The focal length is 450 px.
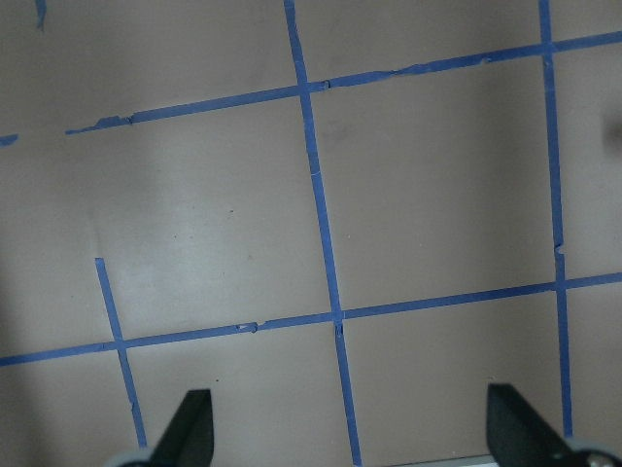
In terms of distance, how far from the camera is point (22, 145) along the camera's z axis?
47.1cm

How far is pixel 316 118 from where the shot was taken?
17.92 inches

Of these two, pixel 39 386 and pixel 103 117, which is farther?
pixel 39 386

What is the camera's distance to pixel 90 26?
447mm

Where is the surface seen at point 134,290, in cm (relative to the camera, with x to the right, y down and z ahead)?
(-19.6, 6.2, 49.6)

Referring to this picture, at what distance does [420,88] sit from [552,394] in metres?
0.36

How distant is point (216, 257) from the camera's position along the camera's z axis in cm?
48.6

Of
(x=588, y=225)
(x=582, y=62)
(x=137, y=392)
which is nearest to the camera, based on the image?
(x=582, y=62)

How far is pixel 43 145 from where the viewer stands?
47.1cm

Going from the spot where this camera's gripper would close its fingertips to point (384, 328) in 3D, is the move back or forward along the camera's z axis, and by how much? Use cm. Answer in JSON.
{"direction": "forward", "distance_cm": 33.4}

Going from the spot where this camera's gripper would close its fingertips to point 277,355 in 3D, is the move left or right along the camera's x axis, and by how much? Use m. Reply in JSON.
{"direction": "left", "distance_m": 0.051}

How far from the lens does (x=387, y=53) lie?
0.44 m

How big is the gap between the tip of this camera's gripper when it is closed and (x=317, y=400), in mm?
377

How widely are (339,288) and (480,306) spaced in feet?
0.50

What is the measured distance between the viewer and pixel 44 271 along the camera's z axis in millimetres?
496

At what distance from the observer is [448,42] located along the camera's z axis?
437mm

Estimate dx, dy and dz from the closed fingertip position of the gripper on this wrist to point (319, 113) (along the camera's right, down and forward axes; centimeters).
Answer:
(-0.5, -17.8, 29.4)

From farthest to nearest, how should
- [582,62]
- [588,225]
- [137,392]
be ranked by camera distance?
[137,392] → [588,225] → [582,62]

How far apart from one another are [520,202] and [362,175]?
16.5cm

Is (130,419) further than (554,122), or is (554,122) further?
(130,419)

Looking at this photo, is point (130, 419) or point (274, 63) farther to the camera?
point (130, 419)

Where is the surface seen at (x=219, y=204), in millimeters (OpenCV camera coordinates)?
(-99, -30, 475)

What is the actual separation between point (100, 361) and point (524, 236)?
48.5 centimetres

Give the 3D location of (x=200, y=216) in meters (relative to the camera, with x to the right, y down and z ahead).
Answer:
(-0.119, -0.018, 0.478)

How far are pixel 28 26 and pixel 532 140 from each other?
0.52m

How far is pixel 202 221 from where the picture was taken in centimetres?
47.9

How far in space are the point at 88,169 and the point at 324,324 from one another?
0.30m
